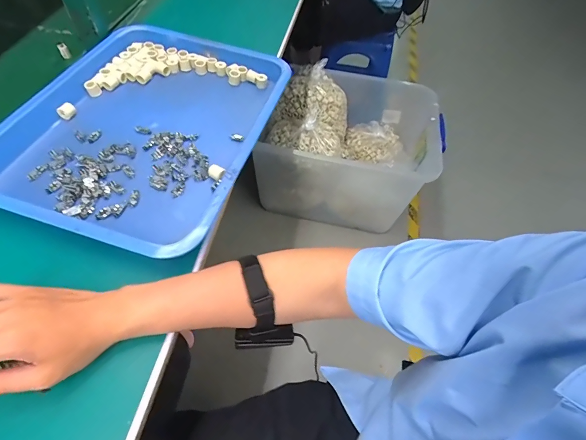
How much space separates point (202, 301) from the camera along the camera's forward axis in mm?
355

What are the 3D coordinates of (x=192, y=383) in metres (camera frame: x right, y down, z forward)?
(-0.259, 0.420, 0.865)

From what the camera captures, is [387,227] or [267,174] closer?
[267,174]

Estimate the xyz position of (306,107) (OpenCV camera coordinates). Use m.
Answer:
(0.050, -0.398, 1.191)

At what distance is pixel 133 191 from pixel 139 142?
91 millimetres

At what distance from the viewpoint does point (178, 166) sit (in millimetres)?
494

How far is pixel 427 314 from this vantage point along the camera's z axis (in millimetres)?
281

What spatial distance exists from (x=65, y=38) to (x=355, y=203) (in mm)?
952

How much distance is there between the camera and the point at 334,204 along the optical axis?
1.282m

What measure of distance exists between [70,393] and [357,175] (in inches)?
35.91

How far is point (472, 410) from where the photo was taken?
25.5cm

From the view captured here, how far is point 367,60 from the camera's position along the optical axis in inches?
57.80

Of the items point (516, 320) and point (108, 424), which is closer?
point (516, 320)

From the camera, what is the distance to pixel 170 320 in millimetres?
353

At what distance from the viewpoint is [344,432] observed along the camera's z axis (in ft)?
1.438

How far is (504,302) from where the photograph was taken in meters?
0.240

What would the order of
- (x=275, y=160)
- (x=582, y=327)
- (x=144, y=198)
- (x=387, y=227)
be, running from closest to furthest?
1. (x=582, y=327)
2. (x=144, y=198)
3. (x=275, y=160)
4. (x=387, y=227)

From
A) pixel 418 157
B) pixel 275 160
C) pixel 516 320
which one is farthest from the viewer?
pixel 418 157

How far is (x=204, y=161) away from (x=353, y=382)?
40.6 centimetres

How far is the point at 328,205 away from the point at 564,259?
3.555ft

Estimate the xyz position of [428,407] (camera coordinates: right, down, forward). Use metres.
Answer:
(0.121, 0.167, 0.299)

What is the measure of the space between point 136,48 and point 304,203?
0.793 meters
